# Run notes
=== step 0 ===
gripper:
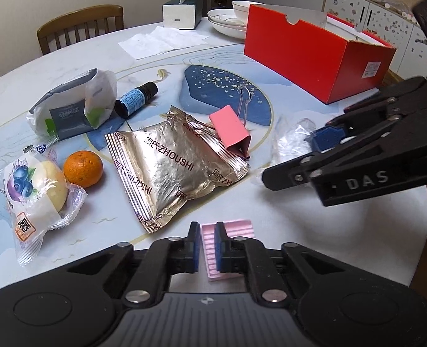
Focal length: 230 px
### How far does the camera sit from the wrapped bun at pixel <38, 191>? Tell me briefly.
0.15m, roughly.

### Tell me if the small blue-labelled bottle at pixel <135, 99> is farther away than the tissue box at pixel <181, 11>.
No

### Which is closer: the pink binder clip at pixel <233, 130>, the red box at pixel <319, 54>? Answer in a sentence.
The pink binder clip is nearer.

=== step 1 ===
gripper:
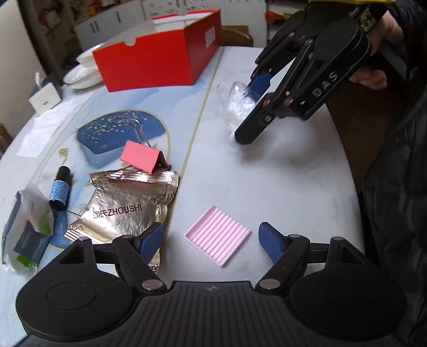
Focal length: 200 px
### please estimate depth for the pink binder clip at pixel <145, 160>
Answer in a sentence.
The depth is 0.20m.

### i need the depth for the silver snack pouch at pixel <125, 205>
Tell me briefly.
About 0.17m from the camera.

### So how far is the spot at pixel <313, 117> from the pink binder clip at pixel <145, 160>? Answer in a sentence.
My estimate is 0.23m.

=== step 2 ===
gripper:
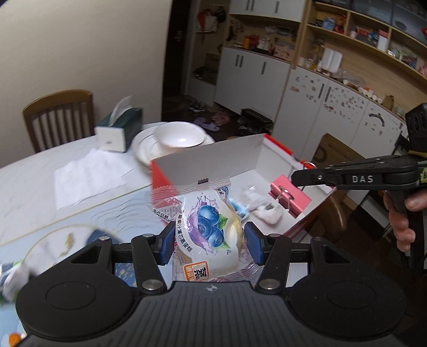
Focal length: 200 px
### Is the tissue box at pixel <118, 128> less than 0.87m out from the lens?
Yes

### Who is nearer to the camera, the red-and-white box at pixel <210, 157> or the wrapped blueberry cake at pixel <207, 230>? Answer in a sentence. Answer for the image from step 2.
The closer one is the wrapped blueberry cake.

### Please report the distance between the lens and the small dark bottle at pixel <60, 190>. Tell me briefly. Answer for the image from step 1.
Estimated at 0.20m.

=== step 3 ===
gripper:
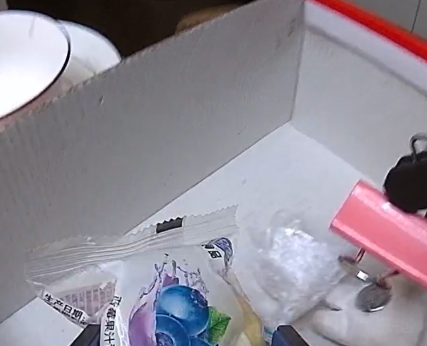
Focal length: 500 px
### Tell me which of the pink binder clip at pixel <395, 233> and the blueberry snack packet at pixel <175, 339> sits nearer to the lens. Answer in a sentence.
The nearer one is the blueberry snack packet.

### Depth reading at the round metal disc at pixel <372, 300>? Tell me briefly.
0.23m from the camera.

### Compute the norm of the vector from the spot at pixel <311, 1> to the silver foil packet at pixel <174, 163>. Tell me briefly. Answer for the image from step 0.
Looks like 2.30m.

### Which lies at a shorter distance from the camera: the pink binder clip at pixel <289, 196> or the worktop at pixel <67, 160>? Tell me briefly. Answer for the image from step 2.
Closer: the pink binder clip

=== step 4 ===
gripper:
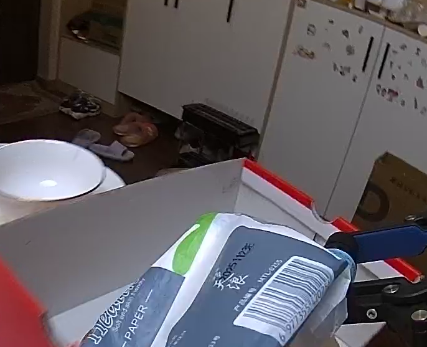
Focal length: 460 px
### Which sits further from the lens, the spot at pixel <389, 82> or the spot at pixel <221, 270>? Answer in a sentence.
The spot at pixel <389, 82> is the farther one.

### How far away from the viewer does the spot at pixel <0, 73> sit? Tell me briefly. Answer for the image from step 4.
Roughly 2.89m from the viewpoint.

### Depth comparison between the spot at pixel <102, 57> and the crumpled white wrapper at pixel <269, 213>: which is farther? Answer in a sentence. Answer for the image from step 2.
That would be the spot at pixel <102, 57>.

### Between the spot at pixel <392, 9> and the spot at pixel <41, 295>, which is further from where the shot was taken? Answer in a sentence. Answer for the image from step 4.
My answer is the spot at pixel <392, 9>.

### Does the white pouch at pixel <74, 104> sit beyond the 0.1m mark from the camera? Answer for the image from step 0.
Yes

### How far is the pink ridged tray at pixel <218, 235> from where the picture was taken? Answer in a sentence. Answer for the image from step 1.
The pink ridged tray at pixel <218, 235> sits about 0.17m away.

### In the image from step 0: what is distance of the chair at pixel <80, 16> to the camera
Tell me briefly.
Around 0.81m.

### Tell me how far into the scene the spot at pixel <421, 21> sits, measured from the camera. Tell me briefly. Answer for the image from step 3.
About 1.68m from the camera.

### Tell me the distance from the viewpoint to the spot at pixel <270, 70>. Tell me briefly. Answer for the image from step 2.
Depth: 1.82m.

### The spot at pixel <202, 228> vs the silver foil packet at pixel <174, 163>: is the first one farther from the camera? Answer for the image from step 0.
No

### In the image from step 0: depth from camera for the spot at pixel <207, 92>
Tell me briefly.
Roughly 0.31m.

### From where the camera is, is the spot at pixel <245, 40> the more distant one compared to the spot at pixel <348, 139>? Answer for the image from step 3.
No

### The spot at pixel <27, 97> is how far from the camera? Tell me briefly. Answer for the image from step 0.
0.31m.

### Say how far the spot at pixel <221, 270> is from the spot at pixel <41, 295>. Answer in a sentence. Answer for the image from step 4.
It's about 0.25m.

